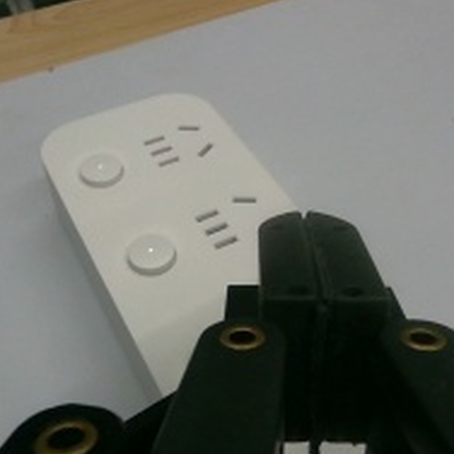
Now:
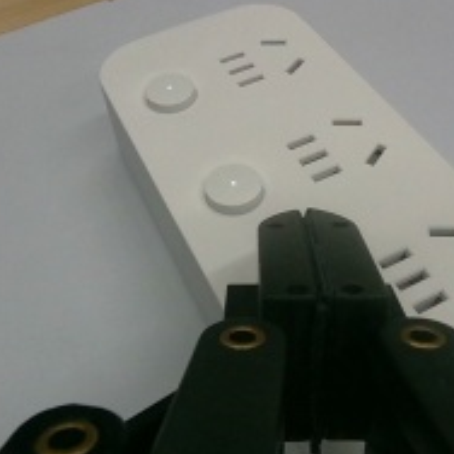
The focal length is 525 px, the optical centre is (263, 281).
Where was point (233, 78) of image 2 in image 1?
[154, 159]
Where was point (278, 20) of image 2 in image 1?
[193, 108]
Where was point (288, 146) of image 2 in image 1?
[196, 218]
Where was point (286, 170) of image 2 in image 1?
[194, 239]
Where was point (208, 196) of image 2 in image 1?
[131, 261]
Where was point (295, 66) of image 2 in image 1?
[205, 150]
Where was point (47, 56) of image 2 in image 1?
out of view
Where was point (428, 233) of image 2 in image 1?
hidden
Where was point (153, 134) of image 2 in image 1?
[86, 206]
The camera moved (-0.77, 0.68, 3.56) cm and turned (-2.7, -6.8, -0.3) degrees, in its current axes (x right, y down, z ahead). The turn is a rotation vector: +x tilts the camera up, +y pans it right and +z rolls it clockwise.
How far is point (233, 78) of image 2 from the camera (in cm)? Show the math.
Match in image 1: (154, 159)
Lens distortion: small
With the camera's turn undone = (154, 159) rotated by (2.7, 6.8, 0.3) degrees = (218, 135)
Disparity in y = 135 - 78 = 57 px
Pixels from centre = 135 - 281 = -146 px
Depth = (focal length * move down - pixels from centre * move ahead) / disparity = (525 * 0.68 - (-146) * 3.56) / 57 = (357 - (-519.76)) / 57 = 876.76 / 57 = 15.4 cm
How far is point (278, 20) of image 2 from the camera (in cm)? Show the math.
Match in image 1: (193, 108)
Lens distortion: small
With the camera's turn undone = (193, 108) rotated by (2.7, 6.8, 0.3) degrees = (256, 82)
Disparity in y = 82 - 20 = 62 px
Pixels from centre = 82 - 281 = -199 px
Depth = (focal length * move down - pixels from centre * move ahead) / disparity = (525 * 0.68 - (-199) * 3.56) / 62 = (357 - (-708.44)) / 62 = 1065.44 / 62 = 17.2 cm
